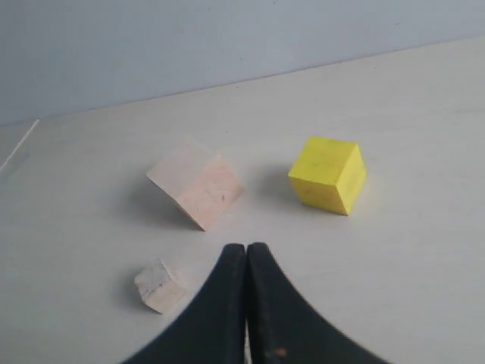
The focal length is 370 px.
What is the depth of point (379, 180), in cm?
44.6
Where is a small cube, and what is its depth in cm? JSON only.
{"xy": [194, 176], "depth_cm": 46.1}
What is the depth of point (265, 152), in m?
0.557
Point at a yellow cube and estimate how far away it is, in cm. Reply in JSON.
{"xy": [327, 174], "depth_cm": 40.5}
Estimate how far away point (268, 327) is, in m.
0.072
